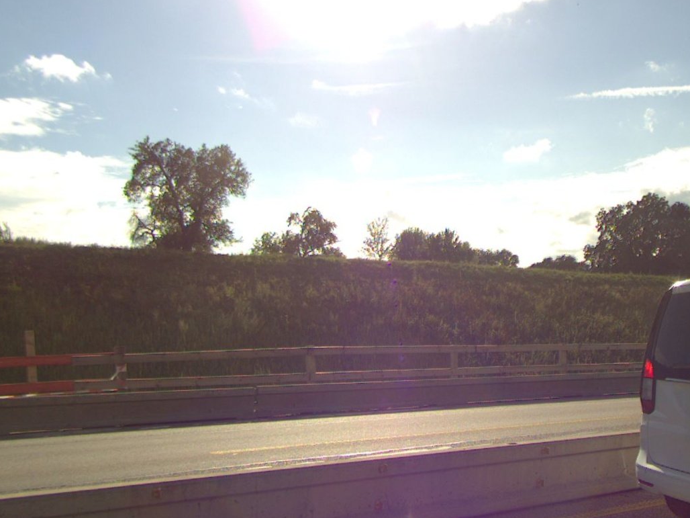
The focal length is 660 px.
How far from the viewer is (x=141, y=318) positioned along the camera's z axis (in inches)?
1671

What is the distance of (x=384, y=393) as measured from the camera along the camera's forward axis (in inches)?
493

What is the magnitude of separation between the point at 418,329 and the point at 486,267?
1707 centimetres

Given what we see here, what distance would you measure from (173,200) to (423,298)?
2891 cm

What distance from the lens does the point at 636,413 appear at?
12.4 ft

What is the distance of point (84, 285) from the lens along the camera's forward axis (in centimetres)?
4390

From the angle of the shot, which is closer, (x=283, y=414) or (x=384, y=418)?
(x=384, y=418)

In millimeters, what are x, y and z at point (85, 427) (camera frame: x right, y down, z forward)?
(-3733, 2350, 9716)

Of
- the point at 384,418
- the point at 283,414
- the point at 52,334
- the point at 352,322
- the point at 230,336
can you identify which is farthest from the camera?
the point at 352,322

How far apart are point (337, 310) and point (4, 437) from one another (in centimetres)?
4081

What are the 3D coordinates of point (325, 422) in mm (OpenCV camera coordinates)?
(-283, 2336, 9746)

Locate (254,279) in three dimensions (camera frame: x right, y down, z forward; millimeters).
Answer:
(-6727, 1479, 50477)

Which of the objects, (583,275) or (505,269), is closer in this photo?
(505,269)

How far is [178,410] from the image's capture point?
10.7 meters

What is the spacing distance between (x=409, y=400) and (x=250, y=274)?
39.0 meters

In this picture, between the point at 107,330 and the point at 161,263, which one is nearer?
the point at 107,330

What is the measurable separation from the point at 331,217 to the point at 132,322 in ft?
104

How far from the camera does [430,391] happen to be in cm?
1295

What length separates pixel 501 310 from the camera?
187ft

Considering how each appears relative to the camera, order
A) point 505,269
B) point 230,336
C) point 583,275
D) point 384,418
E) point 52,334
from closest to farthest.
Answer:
point 384,418, point 52,334, point 230,336, point 505,269, point 583,275

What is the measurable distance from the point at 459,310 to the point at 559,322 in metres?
10.0

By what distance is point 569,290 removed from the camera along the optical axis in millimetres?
64621

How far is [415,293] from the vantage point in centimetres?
5388
